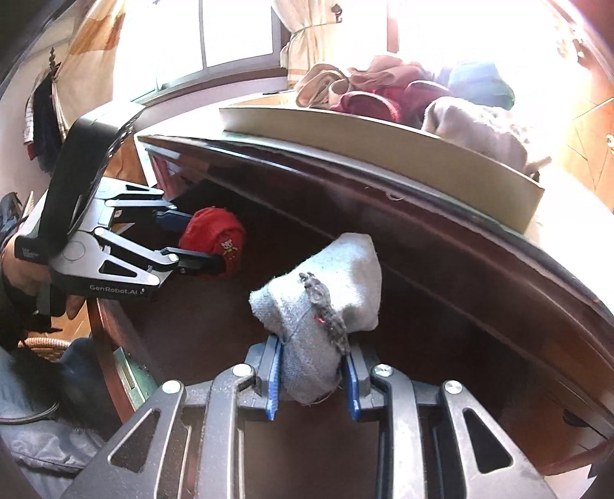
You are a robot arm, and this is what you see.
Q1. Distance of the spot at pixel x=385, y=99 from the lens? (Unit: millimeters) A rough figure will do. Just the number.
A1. 130

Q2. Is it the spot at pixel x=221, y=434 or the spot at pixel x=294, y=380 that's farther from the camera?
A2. spot at pixel x=294, y=380

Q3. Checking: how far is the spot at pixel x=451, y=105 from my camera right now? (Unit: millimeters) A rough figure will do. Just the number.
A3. 82

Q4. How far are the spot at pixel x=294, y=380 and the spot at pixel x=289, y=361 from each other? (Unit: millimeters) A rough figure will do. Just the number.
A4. 9

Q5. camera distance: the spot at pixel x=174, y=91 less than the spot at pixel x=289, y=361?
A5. no

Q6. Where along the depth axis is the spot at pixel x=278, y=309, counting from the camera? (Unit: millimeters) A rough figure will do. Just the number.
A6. 93

